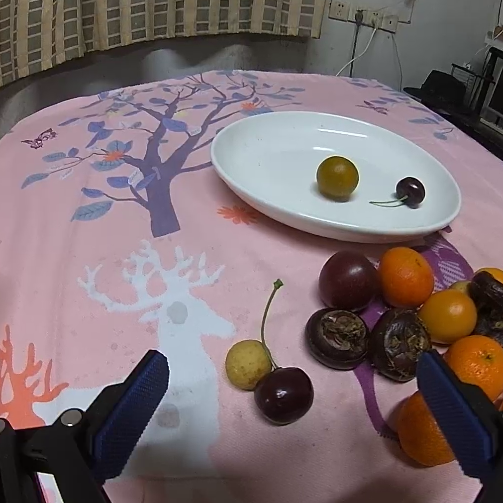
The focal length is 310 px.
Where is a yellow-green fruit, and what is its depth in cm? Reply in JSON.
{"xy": [336, 176], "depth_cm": 25.5}
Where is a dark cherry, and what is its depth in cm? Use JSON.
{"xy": [410, 191], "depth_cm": 27.7}
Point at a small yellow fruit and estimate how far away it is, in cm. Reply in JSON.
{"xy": [247, 364], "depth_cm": 14.6}
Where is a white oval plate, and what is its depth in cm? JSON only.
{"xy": [260, 160], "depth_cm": 31.5}
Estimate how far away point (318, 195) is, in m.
0.278
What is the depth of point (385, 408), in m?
0.154
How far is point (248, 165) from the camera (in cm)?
30.0
